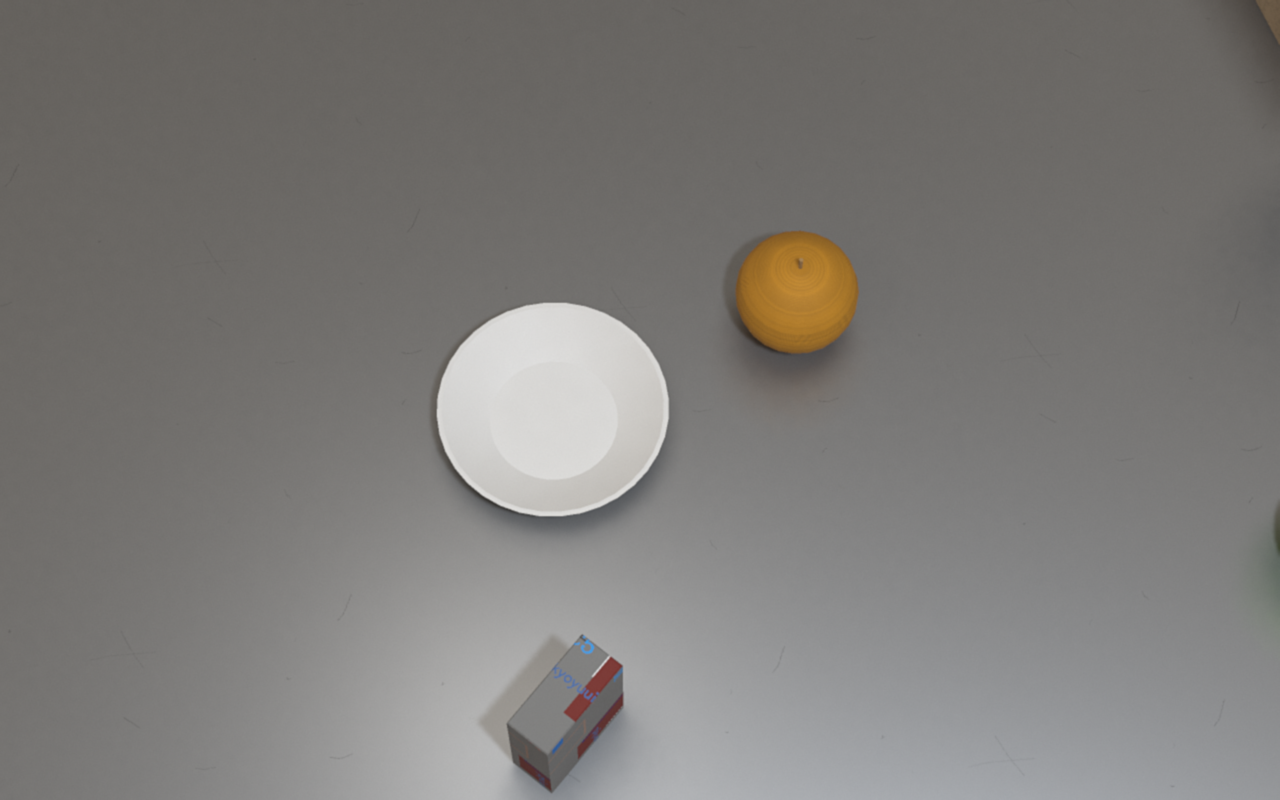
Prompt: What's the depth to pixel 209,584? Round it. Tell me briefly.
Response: Approximately 1.6 m.

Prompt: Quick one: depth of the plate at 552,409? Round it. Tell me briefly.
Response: Approximately 1.6 m.

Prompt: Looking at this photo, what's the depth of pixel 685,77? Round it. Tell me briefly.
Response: About 1.7 m from the camera.

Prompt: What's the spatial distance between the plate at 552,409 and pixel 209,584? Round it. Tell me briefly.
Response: 0.2 m or so.

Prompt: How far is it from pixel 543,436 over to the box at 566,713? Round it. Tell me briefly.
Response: Around 0.2 m, point to point.

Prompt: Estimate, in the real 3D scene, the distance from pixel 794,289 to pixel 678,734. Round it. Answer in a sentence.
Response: I'd say 0.3 m.

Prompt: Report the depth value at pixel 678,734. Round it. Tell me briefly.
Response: About 1.5 m from the camera.

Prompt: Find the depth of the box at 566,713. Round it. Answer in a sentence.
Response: The box at 566,713 sits about 1.4 m away.

